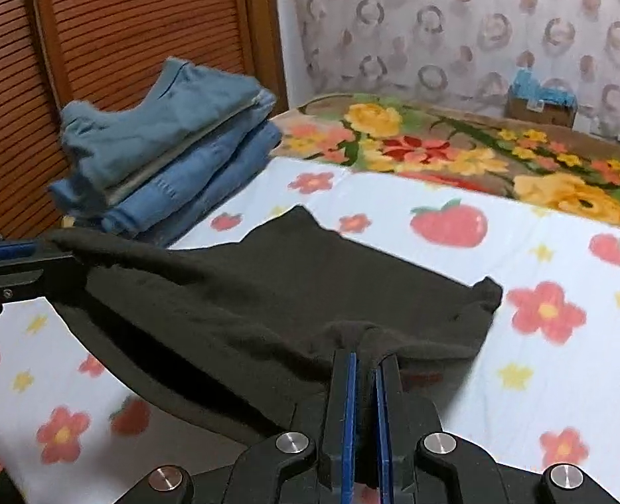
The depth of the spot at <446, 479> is 72 millimeters.
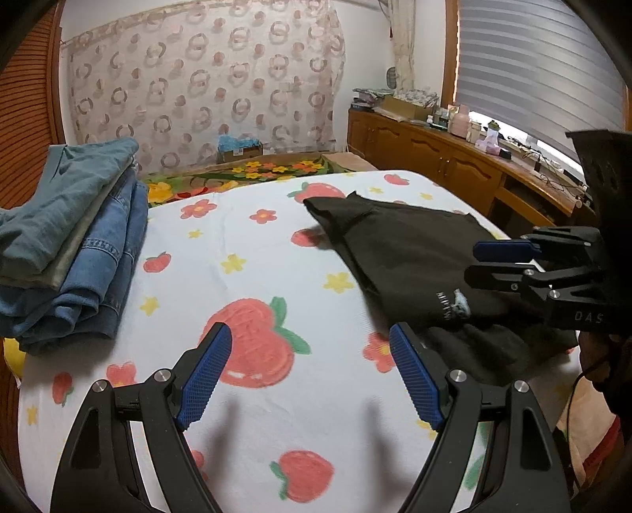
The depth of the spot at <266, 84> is 1473 millimeters.
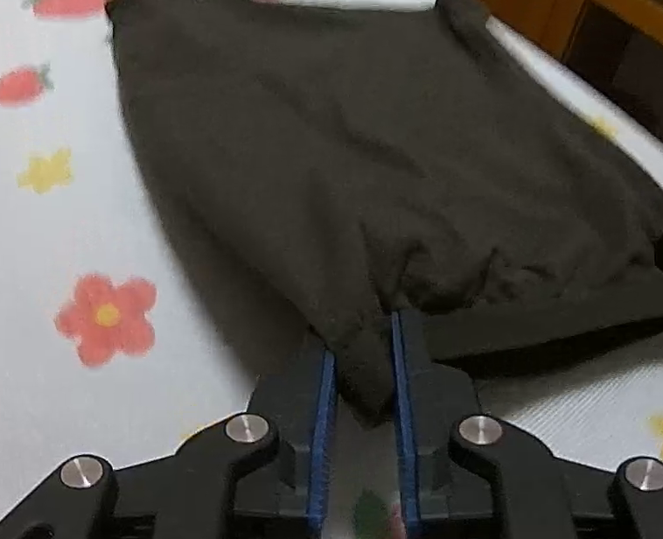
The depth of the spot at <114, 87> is 239 millimeters.
